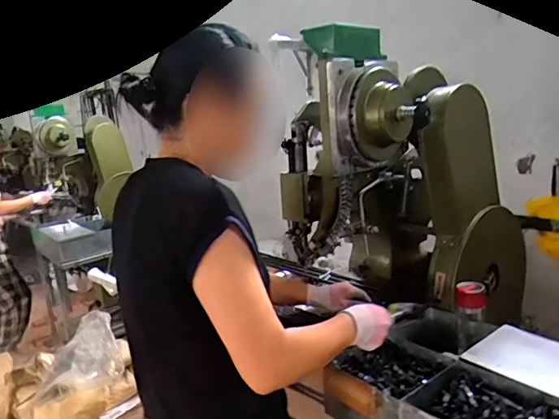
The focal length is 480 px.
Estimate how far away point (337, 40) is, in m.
1.03
